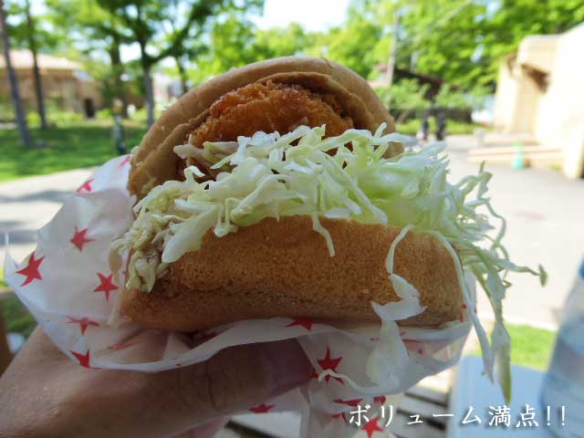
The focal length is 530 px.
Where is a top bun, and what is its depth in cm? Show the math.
Location: (213, 89)
Endpoints: (136, 150), (363, 78)
Size in pixels = √((363 − 136)² + (150 − 78)²) = 238 px
Real size ≈ 7.9 cm
Depth = focal length × real size ÷ size in pixels = 530 × 7.9 ÷ 238 = 17.6 cm
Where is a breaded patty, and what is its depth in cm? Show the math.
Location: (269, 112)
Endpoints: (192, 132), (340, 107)
Size in pixels = √((340 − 192)² + (132 − 107)²) = 150 px
Real size ≈ 4.7 cm
Depth = focal length × real size ÷ size in pixels = 530 × 4.7 ÷ 150 = 16.6 cm
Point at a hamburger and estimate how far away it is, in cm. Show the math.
Location: (300, 210)
Endpoints: (129, 184), (541, 272)
Size in pixels = √((541 − 129)² + (272 − 184)²) = 421 px
Real size ≈ 11.8 cm
Depth = focal length × real size ÷ size in pixels = 530 × 11.8 ÷ 421 = 14.9 cm
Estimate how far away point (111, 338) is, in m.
0.18
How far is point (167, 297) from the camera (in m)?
0.15
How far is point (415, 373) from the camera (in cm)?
16.0
